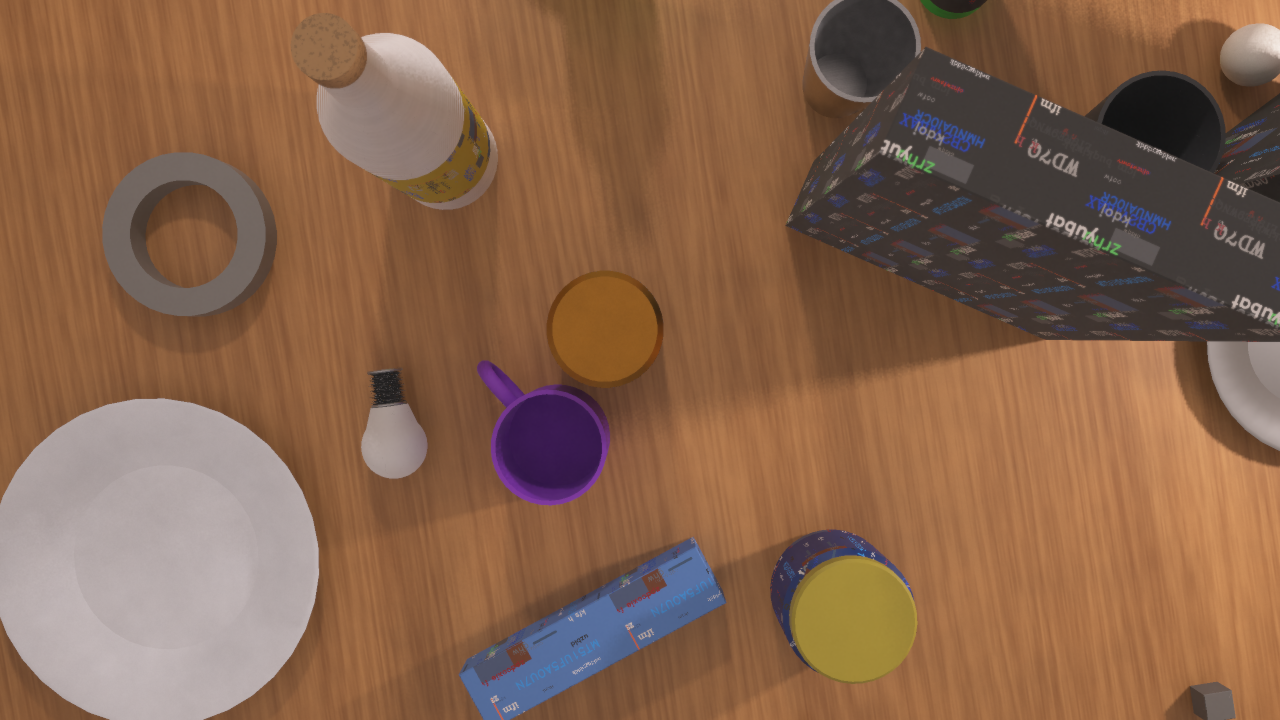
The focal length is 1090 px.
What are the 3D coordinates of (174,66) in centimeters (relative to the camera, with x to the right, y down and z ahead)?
(-33.7, -21.3, 78.6)

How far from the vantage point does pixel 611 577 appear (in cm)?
79.4

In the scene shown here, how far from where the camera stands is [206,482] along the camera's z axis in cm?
78.9

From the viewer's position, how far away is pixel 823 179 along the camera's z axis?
0.661 metres

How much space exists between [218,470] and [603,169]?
35.4cm

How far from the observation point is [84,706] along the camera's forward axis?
2.537 ft

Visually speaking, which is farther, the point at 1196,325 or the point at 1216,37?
the point at 1216,37

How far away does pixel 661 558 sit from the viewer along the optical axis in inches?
30.57

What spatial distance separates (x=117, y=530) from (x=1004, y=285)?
637 millimetres

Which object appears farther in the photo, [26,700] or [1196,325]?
[26,700]

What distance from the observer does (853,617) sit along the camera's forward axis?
0.699 metres

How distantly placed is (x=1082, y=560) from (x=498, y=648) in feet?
1.405

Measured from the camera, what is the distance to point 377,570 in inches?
31.26

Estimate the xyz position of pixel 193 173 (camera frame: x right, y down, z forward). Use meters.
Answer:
(-0.314, -0.131, 0.764)

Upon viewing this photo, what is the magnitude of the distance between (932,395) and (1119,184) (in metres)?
0.332

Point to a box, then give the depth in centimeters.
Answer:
(592, 633), 75.6 centimeters

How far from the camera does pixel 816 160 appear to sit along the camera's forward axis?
0.765 metres

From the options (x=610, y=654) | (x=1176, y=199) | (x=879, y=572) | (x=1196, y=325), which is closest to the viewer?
(x=1176, y=199)
